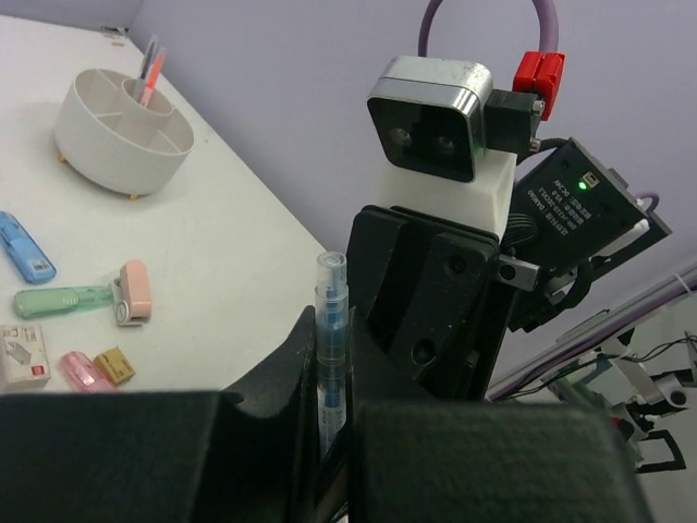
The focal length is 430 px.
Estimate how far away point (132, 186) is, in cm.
53.1
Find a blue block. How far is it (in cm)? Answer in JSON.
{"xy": [24, 245], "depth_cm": 40.9}
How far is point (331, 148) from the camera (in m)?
0.805
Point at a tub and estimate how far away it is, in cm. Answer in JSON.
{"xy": [121, 121], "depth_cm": 50.1}
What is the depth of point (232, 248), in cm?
64.0
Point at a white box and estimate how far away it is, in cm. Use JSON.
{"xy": [22, 357], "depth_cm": 34.6}
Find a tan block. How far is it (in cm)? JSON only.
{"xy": [112, 365], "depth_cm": 39.7}
